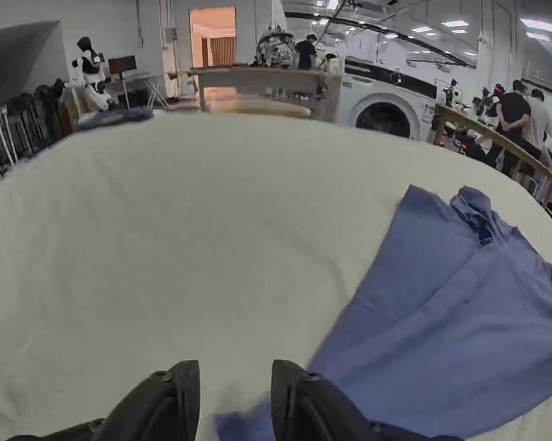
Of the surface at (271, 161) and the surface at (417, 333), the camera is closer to the surface at (417, 333).
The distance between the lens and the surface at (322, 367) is 15.7 cm.
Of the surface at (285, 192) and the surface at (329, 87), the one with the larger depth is the surface at (329, 87).
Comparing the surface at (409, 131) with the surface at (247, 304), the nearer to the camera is the surface at (247, 304).
